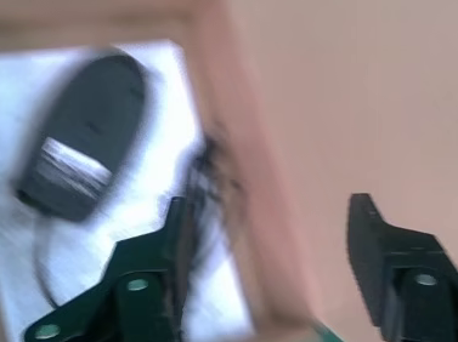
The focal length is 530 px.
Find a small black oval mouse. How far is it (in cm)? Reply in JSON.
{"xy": [83, 141], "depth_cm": 30.8}
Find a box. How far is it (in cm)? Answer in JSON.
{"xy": [348, 77], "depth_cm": 37.2}
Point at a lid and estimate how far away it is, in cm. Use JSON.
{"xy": [366, 22], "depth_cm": 38.3}
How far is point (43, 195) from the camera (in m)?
0.293
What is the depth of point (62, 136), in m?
0.302
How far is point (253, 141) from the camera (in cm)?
34.9
